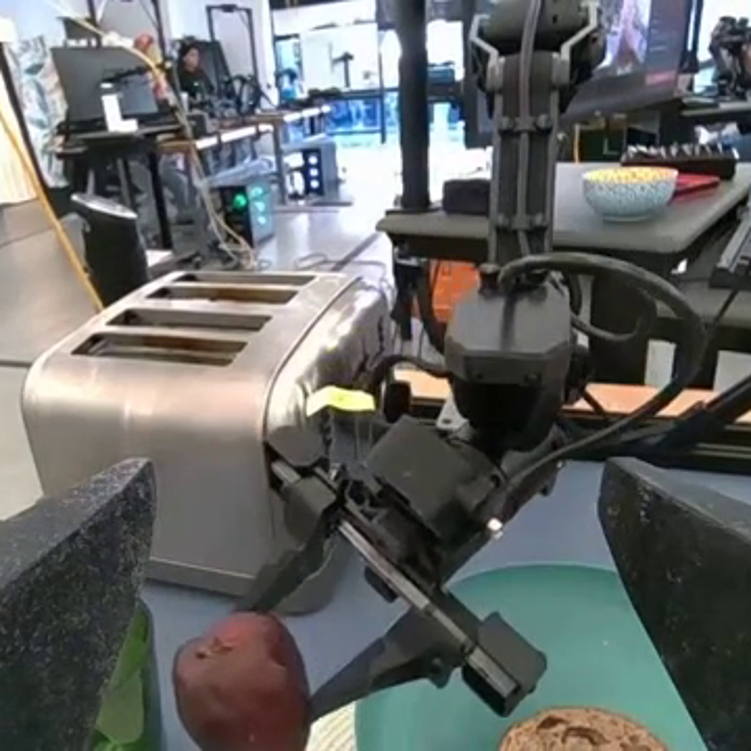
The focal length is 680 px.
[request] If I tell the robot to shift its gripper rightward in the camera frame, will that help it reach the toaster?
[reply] no
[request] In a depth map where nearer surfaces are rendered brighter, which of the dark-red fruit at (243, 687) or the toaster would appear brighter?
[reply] the dark-red fruit
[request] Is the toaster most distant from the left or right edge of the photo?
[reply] right
